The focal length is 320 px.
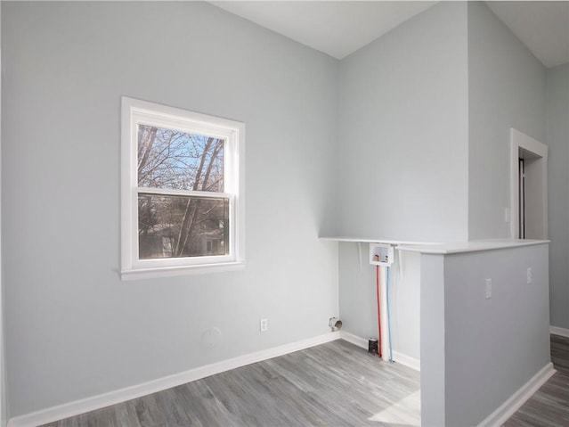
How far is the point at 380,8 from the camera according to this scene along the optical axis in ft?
8.58

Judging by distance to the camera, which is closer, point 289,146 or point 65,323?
point 65,323

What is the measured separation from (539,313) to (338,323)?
168 cm

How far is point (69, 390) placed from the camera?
6.49ft

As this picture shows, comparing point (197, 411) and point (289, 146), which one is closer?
point (197, 411)

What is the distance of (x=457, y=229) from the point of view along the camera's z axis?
2389mm

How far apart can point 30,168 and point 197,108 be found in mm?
1152

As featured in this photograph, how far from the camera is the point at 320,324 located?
10.6 feet

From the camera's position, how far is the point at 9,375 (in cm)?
180

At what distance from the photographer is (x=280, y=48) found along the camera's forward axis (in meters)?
2.98

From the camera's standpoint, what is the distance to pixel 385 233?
293cm

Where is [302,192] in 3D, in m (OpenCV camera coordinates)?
(0.18, -0.20, 3.13)

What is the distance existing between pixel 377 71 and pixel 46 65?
103 inches

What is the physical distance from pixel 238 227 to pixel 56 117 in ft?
4.73

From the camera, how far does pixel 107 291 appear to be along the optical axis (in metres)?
2.11

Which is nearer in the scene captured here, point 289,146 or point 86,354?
point 86,354

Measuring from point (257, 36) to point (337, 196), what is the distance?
1711 mm

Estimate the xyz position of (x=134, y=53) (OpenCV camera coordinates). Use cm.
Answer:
(-105, -111, 221)

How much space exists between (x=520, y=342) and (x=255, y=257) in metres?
2.04

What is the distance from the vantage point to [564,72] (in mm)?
3459

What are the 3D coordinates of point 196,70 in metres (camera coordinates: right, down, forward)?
(-0.69, -1.11, 2.48)
